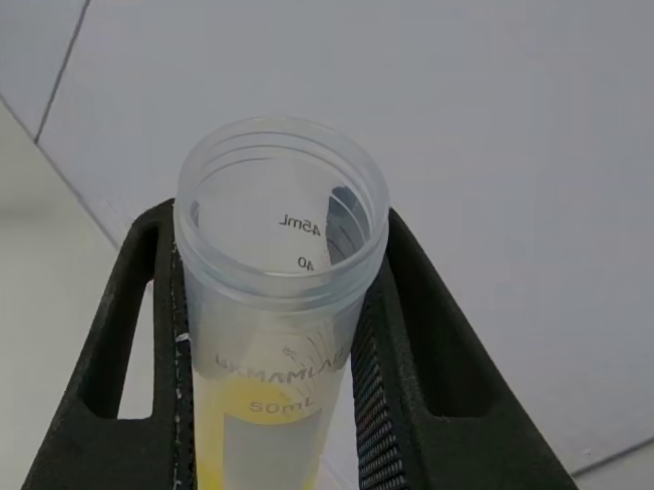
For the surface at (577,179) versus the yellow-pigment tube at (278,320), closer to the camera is the yellow-pigment tube at (278,320).
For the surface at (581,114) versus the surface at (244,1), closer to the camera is the surface at (581,114).
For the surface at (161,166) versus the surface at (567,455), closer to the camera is the surface at (567,455).
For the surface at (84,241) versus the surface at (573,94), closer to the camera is the surface at (573,94).
